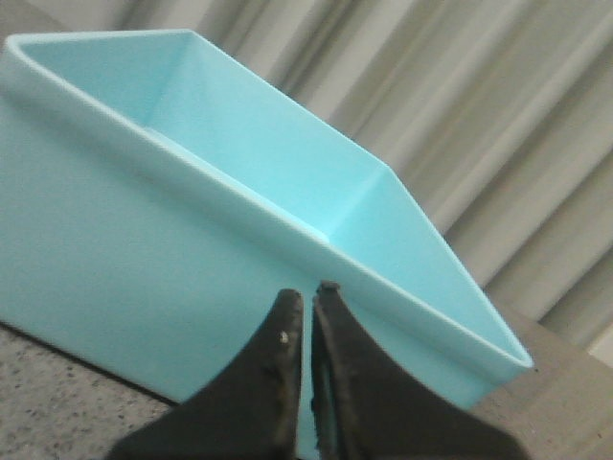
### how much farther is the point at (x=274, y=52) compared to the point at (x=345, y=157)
15.2 centimeters

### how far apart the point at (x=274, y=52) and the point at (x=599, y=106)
44.2 centimeters

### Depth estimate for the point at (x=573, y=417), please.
52.9 centimeters

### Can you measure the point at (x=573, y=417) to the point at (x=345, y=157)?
38.6 centimeters

